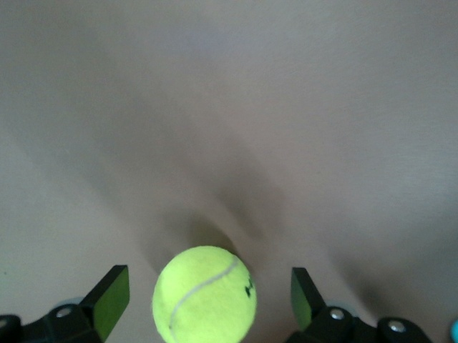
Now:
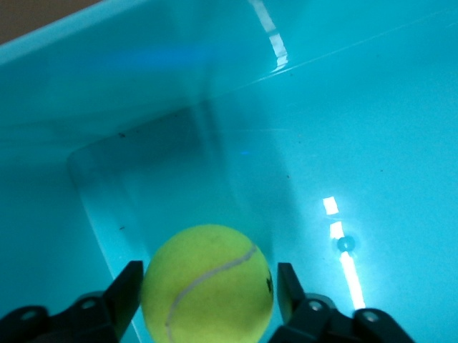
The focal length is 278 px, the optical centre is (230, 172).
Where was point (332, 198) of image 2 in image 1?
out of view
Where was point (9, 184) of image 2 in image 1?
out of view
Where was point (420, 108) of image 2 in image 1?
out of view
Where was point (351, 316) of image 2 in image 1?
on the gripper
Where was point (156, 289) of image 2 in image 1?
moved
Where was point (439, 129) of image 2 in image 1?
out of view
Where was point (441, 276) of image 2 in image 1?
out of view
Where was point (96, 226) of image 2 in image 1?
out of view
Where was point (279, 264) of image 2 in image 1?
on the gripper
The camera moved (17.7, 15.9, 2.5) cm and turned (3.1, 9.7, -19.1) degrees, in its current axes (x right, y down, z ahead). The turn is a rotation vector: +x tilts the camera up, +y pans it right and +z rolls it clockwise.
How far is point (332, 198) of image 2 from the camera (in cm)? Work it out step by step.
Match in image 1: out of view, so can't triangulate
Depth by eye: about 16.3 cm
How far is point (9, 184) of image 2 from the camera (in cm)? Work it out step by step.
Match in image 1: out of view, so can't triangulate
Depth by eye: about 13.7 cm
